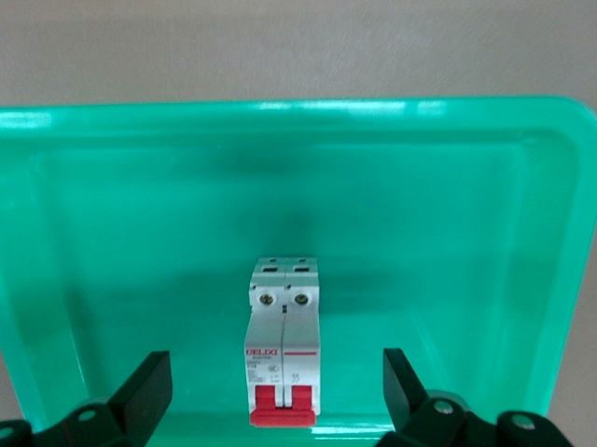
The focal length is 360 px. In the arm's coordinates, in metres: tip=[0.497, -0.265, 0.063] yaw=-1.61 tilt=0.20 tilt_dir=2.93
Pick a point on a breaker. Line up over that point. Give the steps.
Breaker: pixel (284, 349)
Spot straight below the gripper: (277, 356)
Error right in the image: about 0.004 m
Error up in the image: about 0.004 m
Image right, in the arm's axes = (cos(yaw), sin(yaw)) = (cos(-1.61), sin(-1.61)) = (-0.039, -0.999)
Image up, in the arm's axes = (-sin(yaw), cos(yaw)) = (0.999, -0.039)
Move = error right * image right + error up * image up = 0.004 * (-0.039, -0.999) + 0.004 * (0.999, -0.039) = (0.004, -0.004) m
Goal = tip + move = (0.497, -0.265) + (0.004, -0.004) = (0.501, -0.269) m
Length of the move = sqrt(0.004^2 + (-0.004)^2) = 0.006 m
Lined up to begin with (within 0.02 m)? 0.006 < 0.02, so yes
